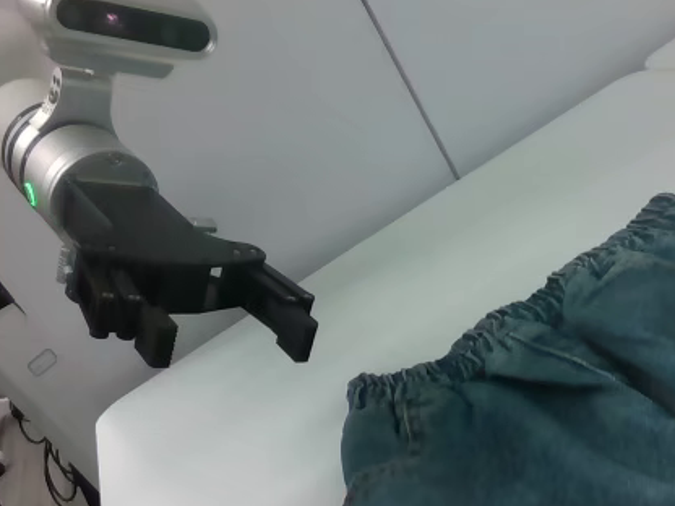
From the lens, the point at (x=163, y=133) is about 33.4 inches away.
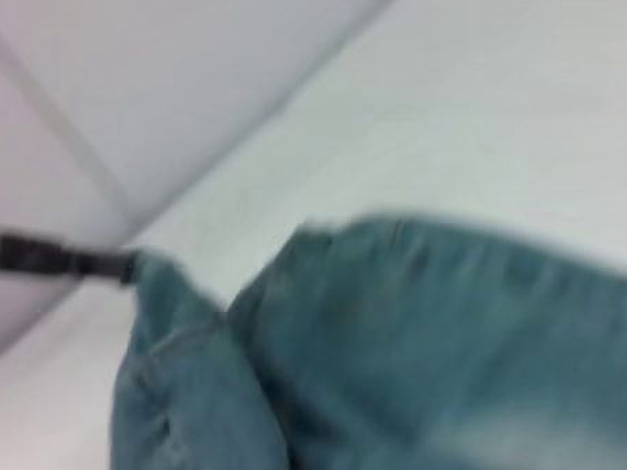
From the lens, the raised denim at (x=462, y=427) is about 14.6 inches away.
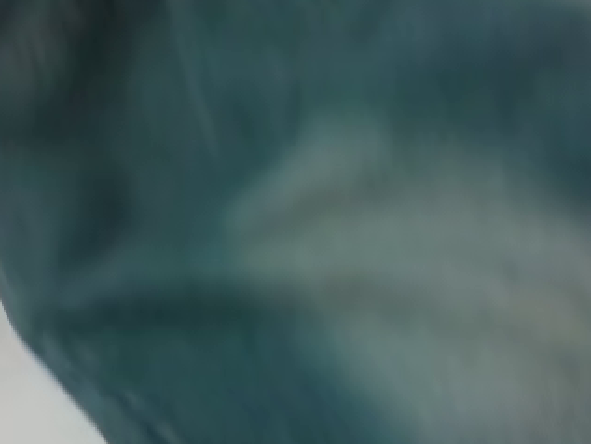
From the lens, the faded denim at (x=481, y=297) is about 13.1 inches away.
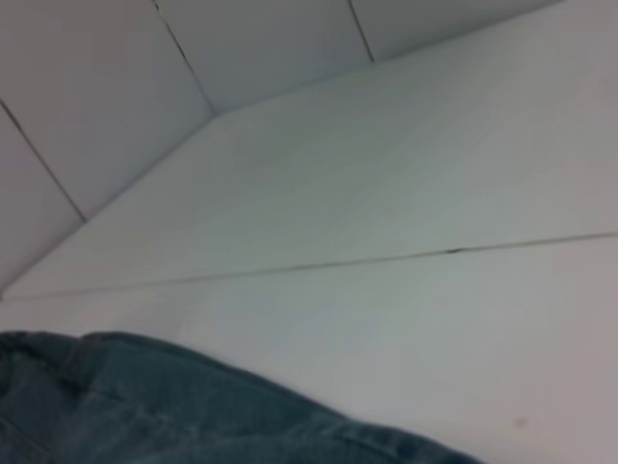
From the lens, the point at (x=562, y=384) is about 10.7 inches away.
